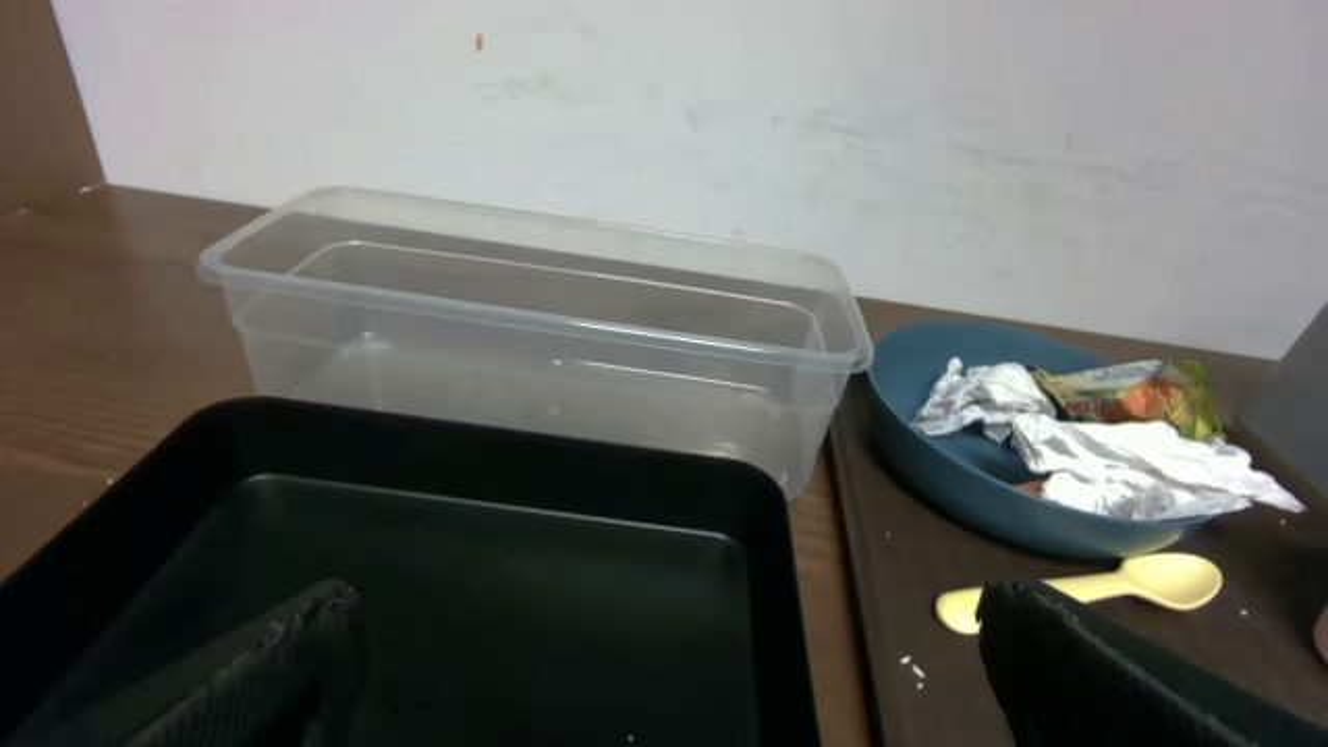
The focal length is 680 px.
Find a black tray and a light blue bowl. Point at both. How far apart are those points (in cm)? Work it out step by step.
Black tray: at (565, 567), depth ≈ 30.5 cm
Light blue bowl: at (965, 474), depth ≈ 33.2 cm
Offset across the image ≈ 19.7 cm
Depth offset = 33.2 - 30.5 = 2.7 cm
Straight-line distance = √(offset across the image² + depth offset²) = √(19.7² + 2.7²) = 19.9 cm
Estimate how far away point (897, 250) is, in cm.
60.0
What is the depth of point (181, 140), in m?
0.598
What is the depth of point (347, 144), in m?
0.588
